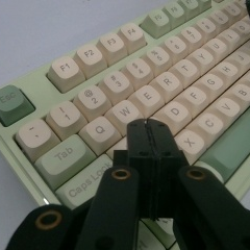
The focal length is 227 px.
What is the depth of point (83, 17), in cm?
23.3
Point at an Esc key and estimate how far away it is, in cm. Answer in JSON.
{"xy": [10, 104], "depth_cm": 12.3}
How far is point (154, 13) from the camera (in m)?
0.174
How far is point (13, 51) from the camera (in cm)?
19.9
